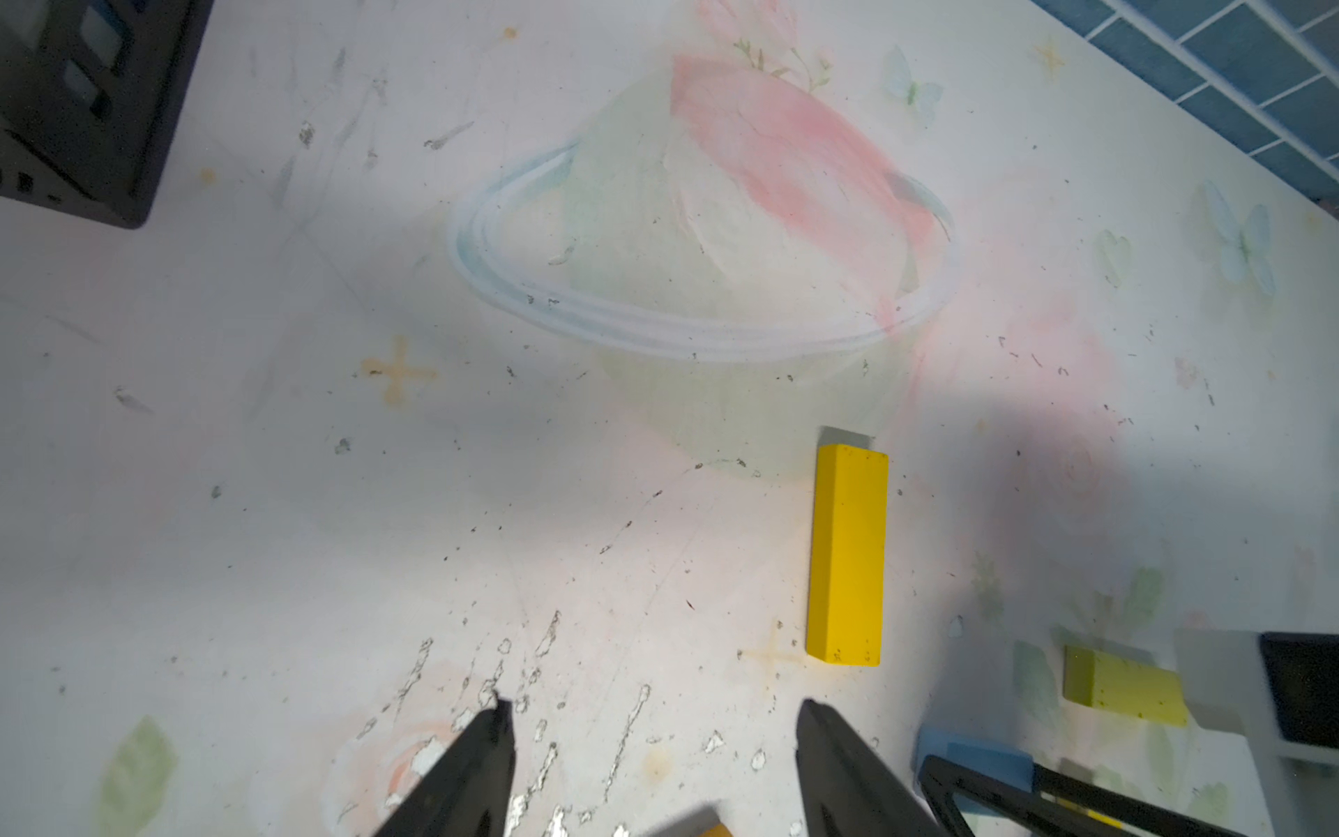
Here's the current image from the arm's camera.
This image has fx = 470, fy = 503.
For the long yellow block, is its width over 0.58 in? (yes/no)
yes
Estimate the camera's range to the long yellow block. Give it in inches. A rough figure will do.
8
